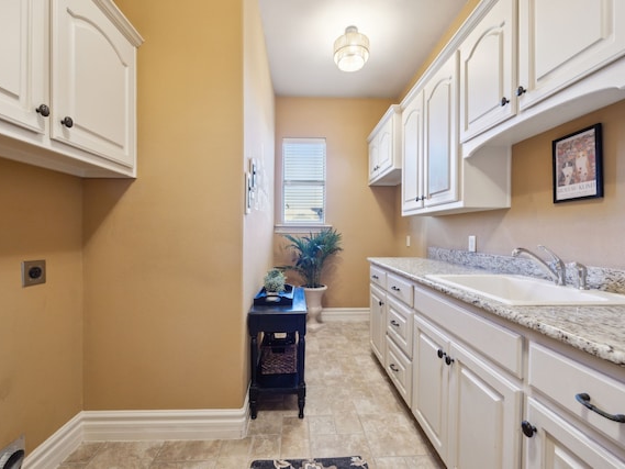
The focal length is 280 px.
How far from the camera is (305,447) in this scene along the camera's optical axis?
153 cm

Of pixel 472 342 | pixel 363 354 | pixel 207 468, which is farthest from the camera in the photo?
pixel 363 354

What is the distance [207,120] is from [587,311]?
6.13 feet

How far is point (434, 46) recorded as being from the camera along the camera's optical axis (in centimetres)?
271

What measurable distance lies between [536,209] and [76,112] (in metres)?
2.25

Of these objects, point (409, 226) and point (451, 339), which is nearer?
point (451, 339)

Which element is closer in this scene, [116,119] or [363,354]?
[116,119]

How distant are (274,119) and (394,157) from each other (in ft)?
5.56

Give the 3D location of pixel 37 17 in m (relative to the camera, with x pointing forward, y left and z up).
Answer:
(0.95, 0.95, 0.75)

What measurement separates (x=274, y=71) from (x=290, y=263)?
2.32 meters

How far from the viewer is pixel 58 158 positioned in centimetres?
119

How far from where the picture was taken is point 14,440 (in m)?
1.19

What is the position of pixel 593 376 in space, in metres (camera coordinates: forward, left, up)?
(0.66, -0.66, -0.33)

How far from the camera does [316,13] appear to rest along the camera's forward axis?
231cm

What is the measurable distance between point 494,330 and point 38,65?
1.84 metres

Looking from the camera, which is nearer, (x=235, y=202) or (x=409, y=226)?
(x=235, y=202)

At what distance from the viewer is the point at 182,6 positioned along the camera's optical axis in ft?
5.18

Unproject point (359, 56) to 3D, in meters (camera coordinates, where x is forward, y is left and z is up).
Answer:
(2.34, -0.39, 1.49)

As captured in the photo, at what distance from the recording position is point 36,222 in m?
1.28

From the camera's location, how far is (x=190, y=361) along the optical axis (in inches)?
62.7

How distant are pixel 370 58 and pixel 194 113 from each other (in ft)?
6.99

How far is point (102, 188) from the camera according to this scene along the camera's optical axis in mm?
1552

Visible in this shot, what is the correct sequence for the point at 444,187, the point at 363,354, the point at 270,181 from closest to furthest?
the point at 444,187, the point at 363,354, the point at 270,181
